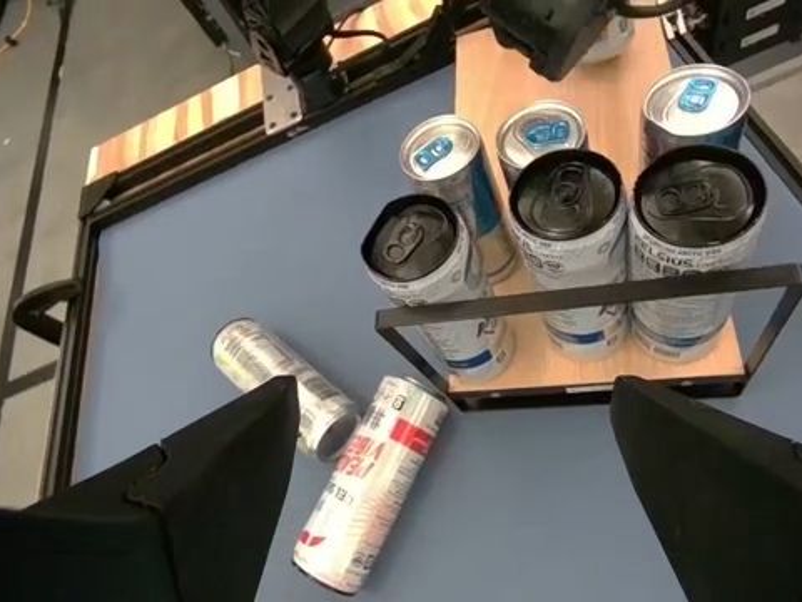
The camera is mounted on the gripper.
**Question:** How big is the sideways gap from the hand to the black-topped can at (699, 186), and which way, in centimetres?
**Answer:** right 12.2 cm

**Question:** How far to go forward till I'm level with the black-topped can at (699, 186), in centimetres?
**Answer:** 15.1 cm

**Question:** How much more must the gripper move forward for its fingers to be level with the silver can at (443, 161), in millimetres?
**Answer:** 245 mm

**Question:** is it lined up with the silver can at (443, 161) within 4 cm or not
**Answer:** yes

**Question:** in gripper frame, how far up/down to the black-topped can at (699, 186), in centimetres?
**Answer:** up 2.2 cm

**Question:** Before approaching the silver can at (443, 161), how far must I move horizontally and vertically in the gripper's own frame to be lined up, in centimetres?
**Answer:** right 1.2 cm; up 2.4 cm

